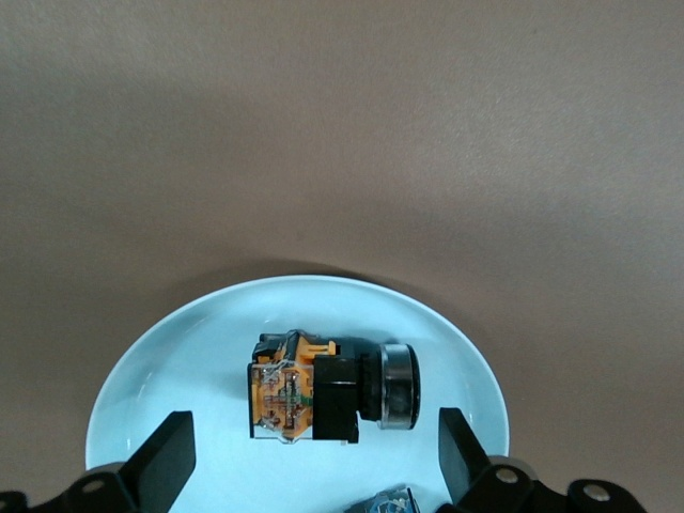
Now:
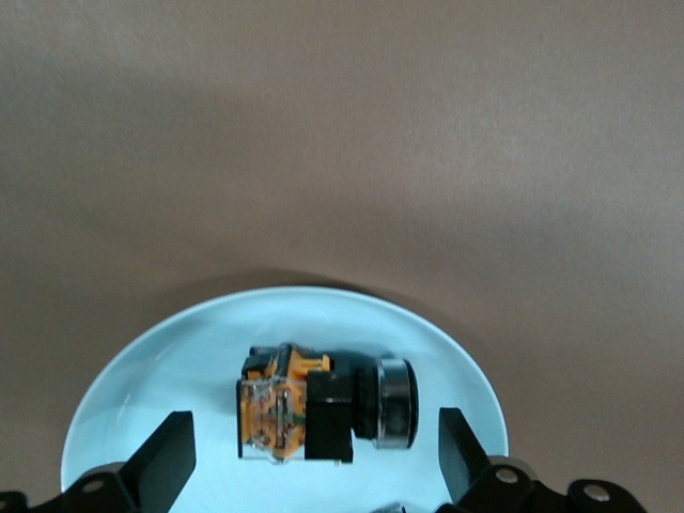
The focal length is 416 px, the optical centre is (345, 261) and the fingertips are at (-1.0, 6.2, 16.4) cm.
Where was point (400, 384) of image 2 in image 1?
[403, 367]
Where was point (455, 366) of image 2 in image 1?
[457, 351]
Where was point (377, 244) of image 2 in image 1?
[380, 234]
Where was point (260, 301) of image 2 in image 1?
[268, 290]
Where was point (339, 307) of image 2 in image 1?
[344, 295]
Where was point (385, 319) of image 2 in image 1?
[388, 305]
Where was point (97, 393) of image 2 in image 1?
[115, 382]
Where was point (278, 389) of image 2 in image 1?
[286, 372]
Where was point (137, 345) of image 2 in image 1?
[150, 335]
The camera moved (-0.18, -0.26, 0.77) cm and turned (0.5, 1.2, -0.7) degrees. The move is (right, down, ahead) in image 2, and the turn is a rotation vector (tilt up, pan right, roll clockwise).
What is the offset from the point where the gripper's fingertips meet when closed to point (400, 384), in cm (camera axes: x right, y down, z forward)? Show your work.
Same point in image 1: (403, 367)
Lens distortion: small
With the camera's turn undone = (403, 367) rotated by (-0.5, -1.2, 0.7) degrees = (393, 371)
Parallax in y = 371 - 384 = -13 px
Pixels from centre = 371 - 261 = 110 px
Depth = (focal length * move down - pixels from centre * move ahead) / parallax = (416 * (-0.26) - 110 * 0.77) / (-13) = (-108.16 - 84.7) / (-13) = -192.86 / (-13) = 14.8 cm
Right of the camera = (x - centre x) * depth / focal length = (400 - 345) * 14.8 / 416 = 2.0 cm
Down from the camera = (y - centre y) * depth / focal length = (384 - 261) * 14.8 / 416 = 4.4 cm
From the fingertips = (right, down, depth) - fingertips = (2.0, 4.4, 14.8) - (-1.0, 6.2, 16.4) = (3.0, -1.8, -1.6) cm
Between the fingers? no
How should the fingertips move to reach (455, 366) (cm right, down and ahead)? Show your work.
Same point in image 1: (457, 351)
Lens distortion: small
With the camera's turn undone = (457, 351) rotated by (-0.5, -1.2, 0.7) degrees = (447, 356)
Parallax in y = 356 - 366 = -10 px
Pixels from centre = 356 - 261 = 95 px
Depth = (focal length * move down - pixels from centre * move ahead) / parallax = (416 * (-0.26) - 95 * 0.77) / (-10) = (-108.16 - 73.15) / (-10) = -181.31 / (-10) = 18.1 cm
Right of the camera = (x - centre x) * depth / focal length = (455 - 345) * 18.1 / 416 = 4.8 cm
Down from the camera = (y - centre y) * depth / focal length = (366 - 261) * 18.1 / 416 = 4.6 cm
From the fingertips = (right, down, depth) - fingertips = (4.8, 4.6, 18.1) - (-1.0, 6.2, 16.4) = (5.8, -1.6, 1.7) cm
Between the fingers? no
